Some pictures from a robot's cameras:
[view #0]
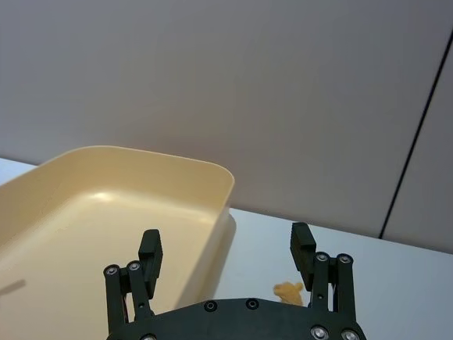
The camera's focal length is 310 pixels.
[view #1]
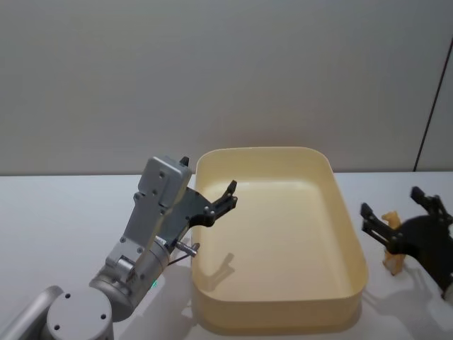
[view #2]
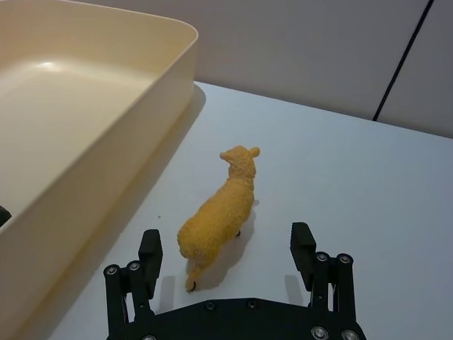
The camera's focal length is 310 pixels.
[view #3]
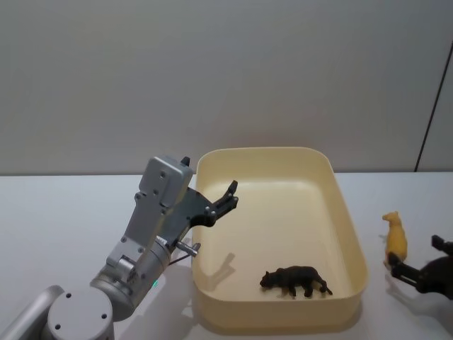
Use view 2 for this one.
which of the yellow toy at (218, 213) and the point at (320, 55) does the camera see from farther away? the point at (320, 55)
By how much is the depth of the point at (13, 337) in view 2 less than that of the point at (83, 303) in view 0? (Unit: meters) 0.143 m
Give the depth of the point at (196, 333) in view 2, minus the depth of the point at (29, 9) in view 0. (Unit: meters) -0.328 m
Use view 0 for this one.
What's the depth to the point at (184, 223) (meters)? 0.432 m
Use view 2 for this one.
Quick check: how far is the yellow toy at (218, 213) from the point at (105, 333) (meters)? 0.095 m
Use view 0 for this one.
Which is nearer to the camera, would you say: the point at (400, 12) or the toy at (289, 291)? the toy at (289, 291)
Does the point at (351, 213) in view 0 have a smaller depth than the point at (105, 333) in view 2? no
